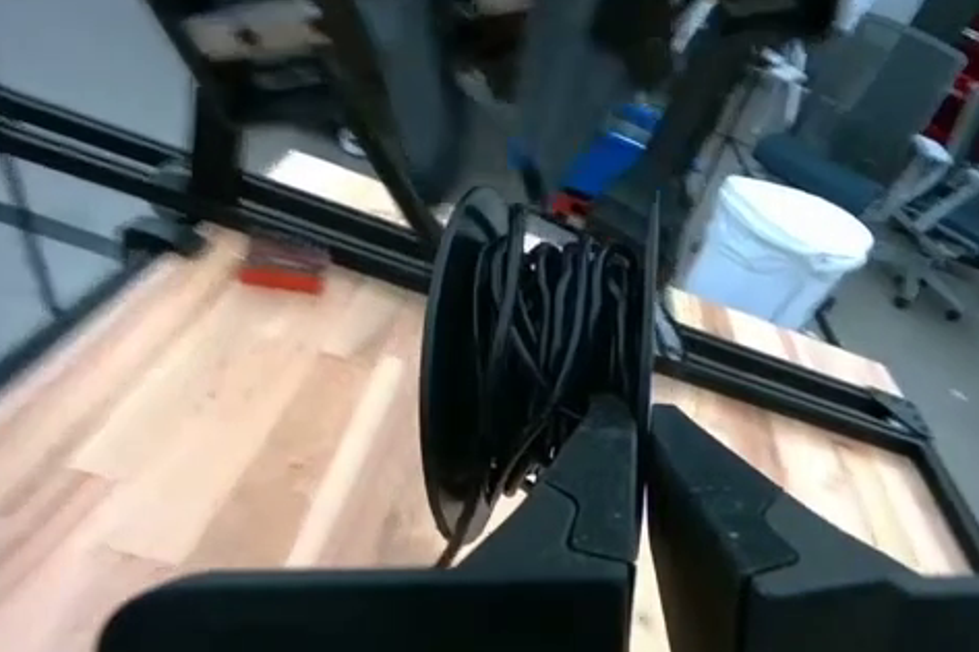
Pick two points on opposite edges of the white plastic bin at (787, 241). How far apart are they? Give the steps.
Actual span ≈ 37.6 cm
Edge pixels: (706, 228), (840, 276)
Span in pixels = √((840 - 706)² + (276 - 228)²) = 142 px
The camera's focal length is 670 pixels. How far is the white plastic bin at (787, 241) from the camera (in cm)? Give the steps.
Depth = focal length · actual span / span in pixels = 670 · 37.6 / 142 = 177.4 cm
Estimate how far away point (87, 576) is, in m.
0.321
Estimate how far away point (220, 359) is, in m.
0.459
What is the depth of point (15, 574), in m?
0.311
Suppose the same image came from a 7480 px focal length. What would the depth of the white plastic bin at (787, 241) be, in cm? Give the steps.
Depth = focal length · actual span / span in pixels = 7480 · 37.6 / 142 = 1980.6 cm
